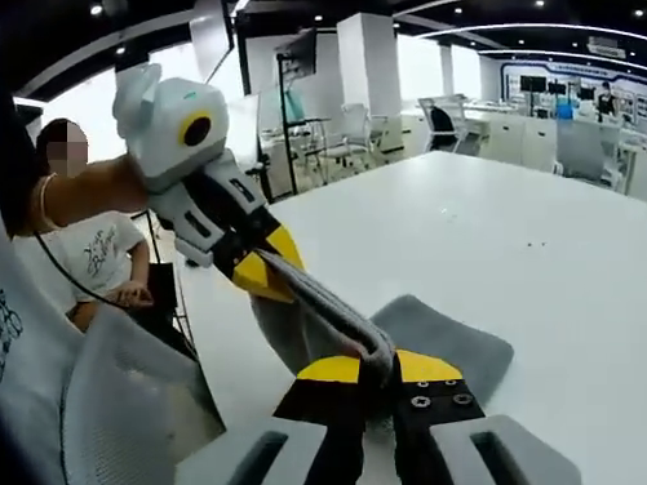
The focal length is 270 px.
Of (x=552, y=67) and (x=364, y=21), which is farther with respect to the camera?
(x=552, y=67)

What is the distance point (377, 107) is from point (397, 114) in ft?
1.246

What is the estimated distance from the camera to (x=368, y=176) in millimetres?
979

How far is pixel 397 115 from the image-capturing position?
399.0 centimetres

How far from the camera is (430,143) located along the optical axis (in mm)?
2293

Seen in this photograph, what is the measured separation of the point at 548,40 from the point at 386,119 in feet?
15.356

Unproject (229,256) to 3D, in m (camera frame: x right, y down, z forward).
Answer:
(-0.068, 0.010, 0.187)

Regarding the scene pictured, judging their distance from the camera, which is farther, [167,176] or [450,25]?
[450,25]

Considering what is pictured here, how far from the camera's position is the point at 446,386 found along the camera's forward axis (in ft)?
0.238

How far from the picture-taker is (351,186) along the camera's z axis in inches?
35.70

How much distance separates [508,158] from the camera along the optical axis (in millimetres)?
2209

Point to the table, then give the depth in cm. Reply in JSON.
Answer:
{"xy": [566, 266], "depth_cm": 34.9}

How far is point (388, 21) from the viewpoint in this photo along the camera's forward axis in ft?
11.568

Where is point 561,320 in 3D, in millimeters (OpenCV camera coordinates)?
(331, 120, 267)

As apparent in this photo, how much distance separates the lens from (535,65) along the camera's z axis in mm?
4079

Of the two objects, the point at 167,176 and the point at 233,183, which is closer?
the point at 167,176

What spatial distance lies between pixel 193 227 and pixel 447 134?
8.631 ft

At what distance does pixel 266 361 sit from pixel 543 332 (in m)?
0.382
